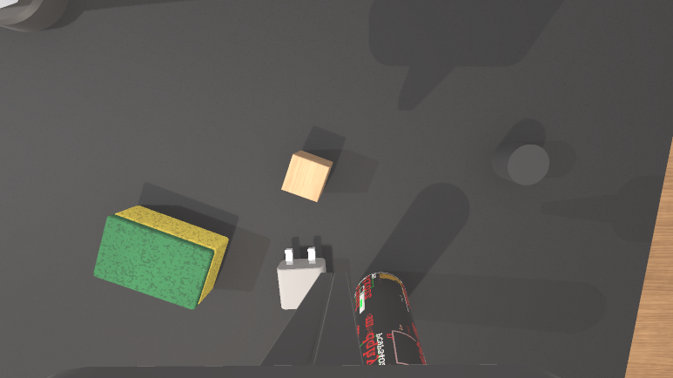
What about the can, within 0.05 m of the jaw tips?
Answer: no
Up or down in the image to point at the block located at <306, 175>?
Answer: up
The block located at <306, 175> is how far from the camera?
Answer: about 0.227 m
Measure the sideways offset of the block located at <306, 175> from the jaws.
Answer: 0.030 m to the left
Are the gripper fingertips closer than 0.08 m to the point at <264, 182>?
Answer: no
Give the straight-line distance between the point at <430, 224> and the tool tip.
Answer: about 0.155 m
